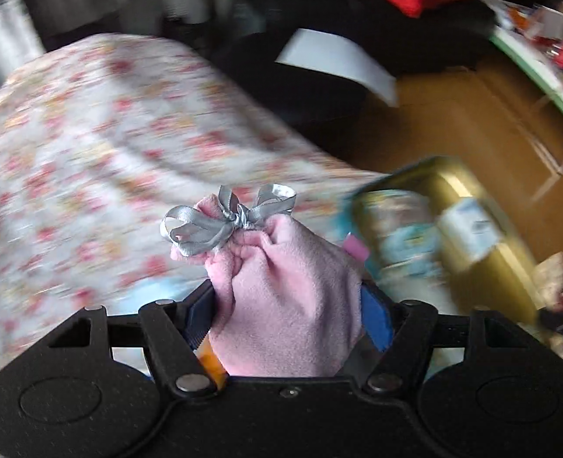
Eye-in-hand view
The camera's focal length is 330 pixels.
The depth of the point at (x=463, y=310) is 315 mm.
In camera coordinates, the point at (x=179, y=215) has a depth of 131 mm.
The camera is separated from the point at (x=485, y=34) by 914 mm.
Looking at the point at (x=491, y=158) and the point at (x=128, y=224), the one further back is the point at (x=491, y=158).
